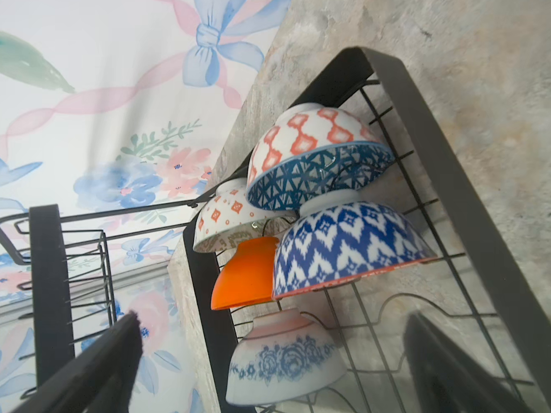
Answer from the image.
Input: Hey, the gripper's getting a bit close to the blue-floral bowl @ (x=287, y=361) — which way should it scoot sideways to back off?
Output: left
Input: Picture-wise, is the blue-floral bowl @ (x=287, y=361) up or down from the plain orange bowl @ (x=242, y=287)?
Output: down
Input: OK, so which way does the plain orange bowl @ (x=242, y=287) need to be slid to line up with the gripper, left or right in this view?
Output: right
